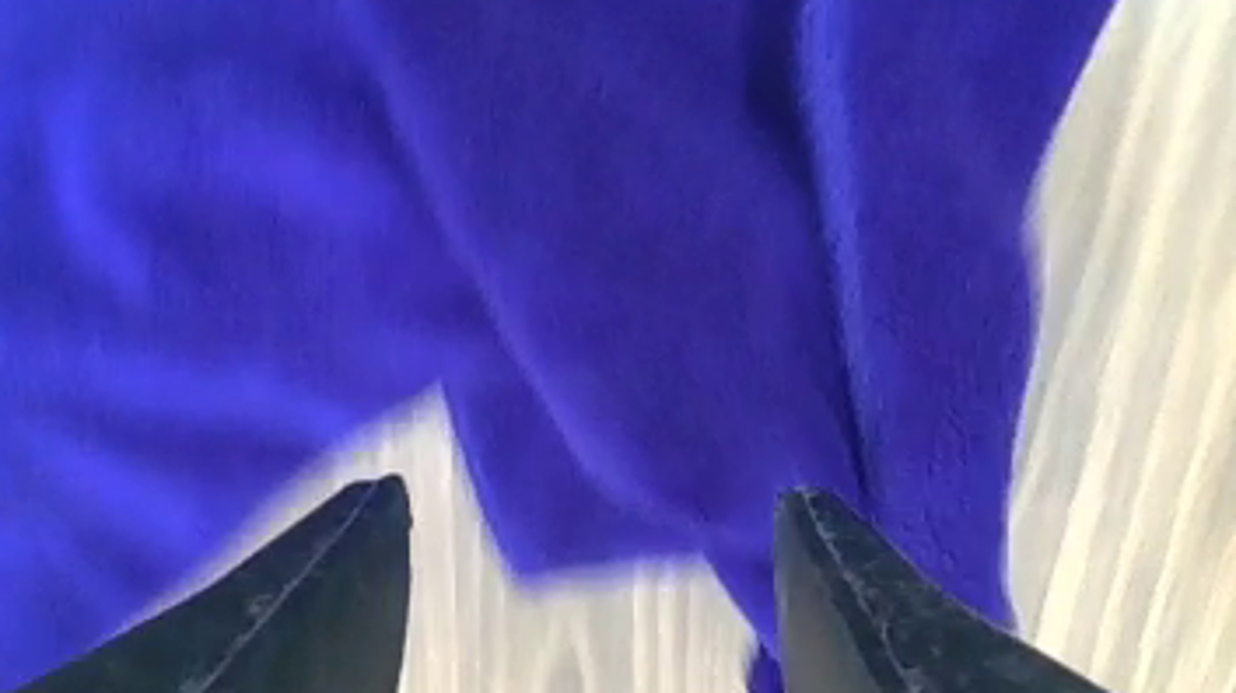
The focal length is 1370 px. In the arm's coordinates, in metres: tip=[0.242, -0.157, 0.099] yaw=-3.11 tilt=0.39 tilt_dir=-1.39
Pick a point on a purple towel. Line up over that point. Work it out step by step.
Purple towel: at (180, 96)
Spot straight below the gripper: (637, 212)
Error right in the image ≈ -0.072 m
Error up in the image ≈ 0.018 m
Image right, in the arm's axes = (cos(yaw), sin(yaw)) = (cos(-3.11), sin(-3.11)) = (-1.000, -0.032)
Image up, in the arm's axes = (-sin(yaw), cos(yaw)) = (0.032, -1.000)
Move = error right * image right + error up * image up = -0.072 * (-1.000, -0.032) + 0.018 * (0.032, -1.000) = (0.073, -0.016) m
Goal = tip + move = (0.242, -0.157) + (0.073, -0.016) = (0.315, -0.173) m
Distance to move = sqrt(0.073^2 + (-0.016)^2) = 0.075 m
Lined up before moving (within 0.02 m)? 0.075 >= 0.02, so no
